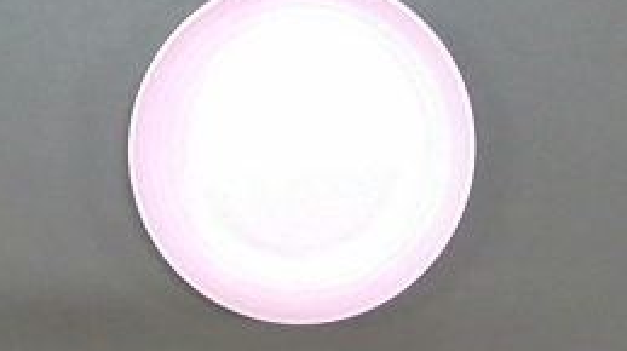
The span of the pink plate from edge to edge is 7.8 inches.
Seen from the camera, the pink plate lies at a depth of 21.5 inches.
